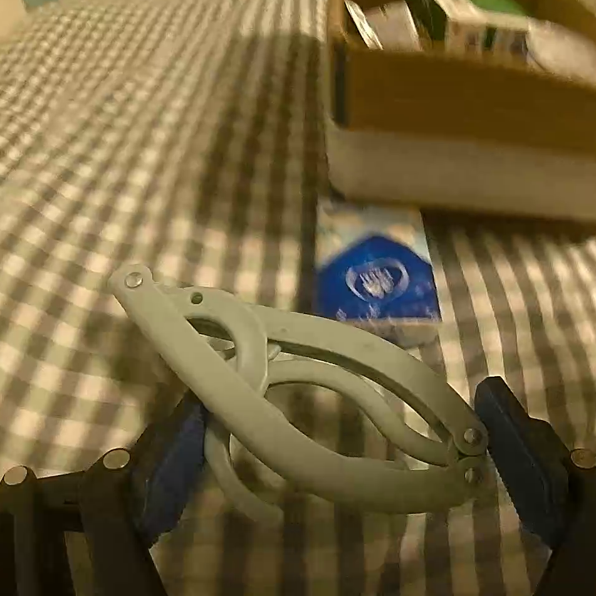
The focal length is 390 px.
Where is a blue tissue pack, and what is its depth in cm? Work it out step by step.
Position in the image: (372, 254)
Edges: (315, 271), (434, 275)
Apparent size = √((434 − 315)² + (275 − 271)²) = 119 px
Physical size ≈ 5.2 cm
Distance = focal length × physical size ÷ apparent size = 390 × 5.2 ÷ 119 = 17.0 cm
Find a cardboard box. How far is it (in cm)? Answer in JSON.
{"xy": [442, 98], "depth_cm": 13.7}
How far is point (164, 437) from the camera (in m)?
0.079
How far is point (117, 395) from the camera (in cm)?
11.9
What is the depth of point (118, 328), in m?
0.137
